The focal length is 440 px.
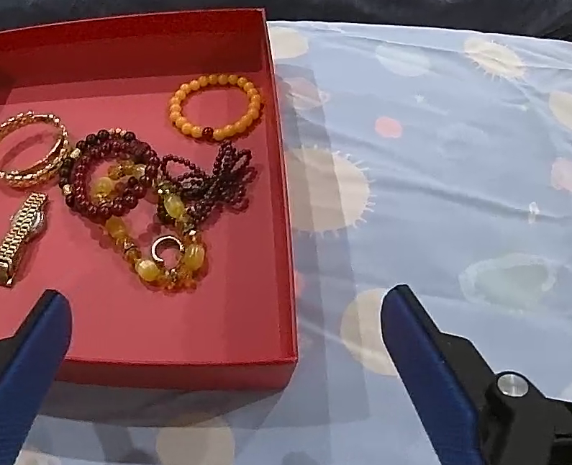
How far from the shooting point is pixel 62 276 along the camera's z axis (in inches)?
8.70

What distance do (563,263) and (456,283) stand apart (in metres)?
0.08

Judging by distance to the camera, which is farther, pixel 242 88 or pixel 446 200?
pixel 242 88

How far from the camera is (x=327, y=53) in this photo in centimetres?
33.5

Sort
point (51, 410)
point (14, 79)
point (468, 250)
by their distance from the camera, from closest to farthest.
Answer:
point (51, 410), point (468, 250), point (14, 79)

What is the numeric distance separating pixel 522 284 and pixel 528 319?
0.073 feet

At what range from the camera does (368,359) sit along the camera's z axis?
8.23 inches

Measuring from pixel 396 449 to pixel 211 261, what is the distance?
0.13 metres

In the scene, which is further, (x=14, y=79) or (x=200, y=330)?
(x=14, y=79)

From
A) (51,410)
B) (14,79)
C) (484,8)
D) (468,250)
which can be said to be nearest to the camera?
(51,410)

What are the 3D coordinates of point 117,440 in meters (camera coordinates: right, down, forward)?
(-0.073, 0.098, 0.179)

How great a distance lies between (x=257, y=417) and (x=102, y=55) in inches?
10.54

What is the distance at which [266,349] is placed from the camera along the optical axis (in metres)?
0.21

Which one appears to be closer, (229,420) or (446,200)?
(229,420)

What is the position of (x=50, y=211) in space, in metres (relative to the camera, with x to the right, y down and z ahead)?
(-0.141, -0.010, 0.242)

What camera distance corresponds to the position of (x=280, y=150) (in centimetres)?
21.2

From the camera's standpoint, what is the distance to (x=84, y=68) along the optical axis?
11.69 inches

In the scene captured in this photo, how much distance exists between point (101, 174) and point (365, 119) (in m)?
0.18

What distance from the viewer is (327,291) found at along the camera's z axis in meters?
0.23

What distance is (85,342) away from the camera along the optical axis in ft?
0.67

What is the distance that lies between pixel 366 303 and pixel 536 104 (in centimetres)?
23.8

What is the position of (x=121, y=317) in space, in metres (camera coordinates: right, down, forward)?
(-0.081, 0.045, 0.212)

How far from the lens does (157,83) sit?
30.6 centimetres
